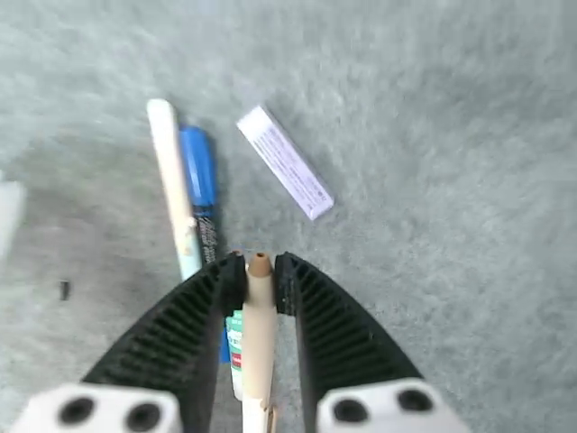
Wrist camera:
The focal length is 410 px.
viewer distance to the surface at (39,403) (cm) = 7.2
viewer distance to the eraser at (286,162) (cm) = 19.6
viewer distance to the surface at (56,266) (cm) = 23.9
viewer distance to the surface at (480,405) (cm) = 24.7
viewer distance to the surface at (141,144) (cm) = 21.2
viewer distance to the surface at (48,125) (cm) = 21.3
